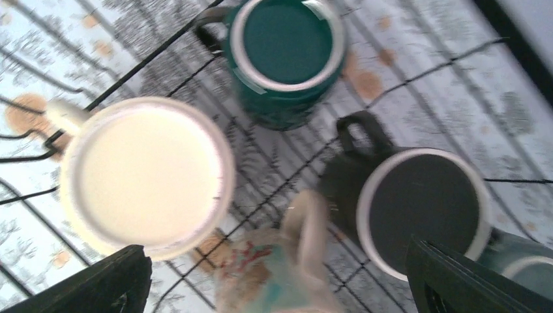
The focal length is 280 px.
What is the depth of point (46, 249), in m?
0.263
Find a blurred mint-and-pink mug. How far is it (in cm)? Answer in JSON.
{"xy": [274, 274], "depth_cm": 16.9}
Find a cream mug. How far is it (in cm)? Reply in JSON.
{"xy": [146, 173], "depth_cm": 16.9}
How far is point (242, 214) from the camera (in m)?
0.287
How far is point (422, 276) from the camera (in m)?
0.092
